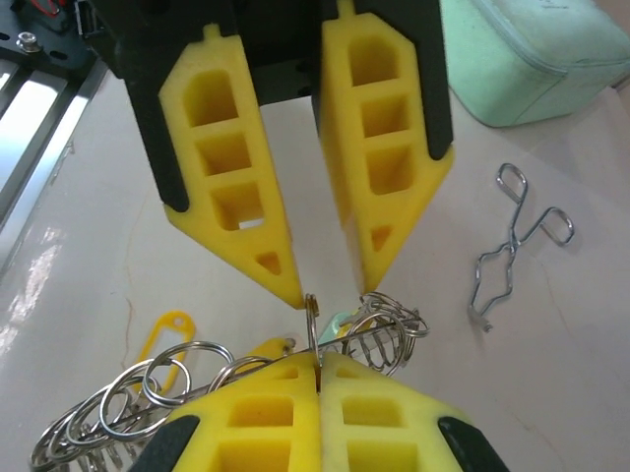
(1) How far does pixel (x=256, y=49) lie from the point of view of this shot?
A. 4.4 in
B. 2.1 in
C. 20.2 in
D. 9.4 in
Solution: A. 4.4 in
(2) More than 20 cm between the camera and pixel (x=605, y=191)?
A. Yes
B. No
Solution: A. Yes
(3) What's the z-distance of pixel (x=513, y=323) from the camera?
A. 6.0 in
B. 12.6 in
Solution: B. 12.6 in
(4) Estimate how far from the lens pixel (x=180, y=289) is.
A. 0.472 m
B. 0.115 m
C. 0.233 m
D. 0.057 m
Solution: C. 0.233 m
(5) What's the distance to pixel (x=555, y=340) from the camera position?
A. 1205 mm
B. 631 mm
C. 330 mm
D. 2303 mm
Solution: C. 330 mm
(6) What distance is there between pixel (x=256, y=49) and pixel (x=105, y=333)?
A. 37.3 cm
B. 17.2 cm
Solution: B. 17.2 cm
